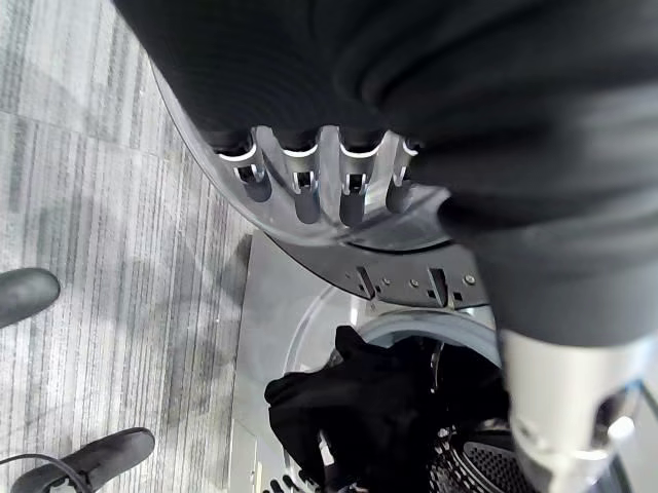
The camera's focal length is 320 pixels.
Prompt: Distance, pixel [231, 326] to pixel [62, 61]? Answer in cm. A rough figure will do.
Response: 52 centimetres

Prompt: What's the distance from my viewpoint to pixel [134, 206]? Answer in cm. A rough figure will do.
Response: 56 centimetres

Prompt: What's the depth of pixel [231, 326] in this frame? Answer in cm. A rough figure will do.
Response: 68 centimetres

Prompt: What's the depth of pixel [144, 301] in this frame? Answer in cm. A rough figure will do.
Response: 58 centimetres

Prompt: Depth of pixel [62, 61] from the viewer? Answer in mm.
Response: 476 millimetres

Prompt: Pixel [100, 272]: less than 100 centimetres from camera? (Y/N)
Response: Y

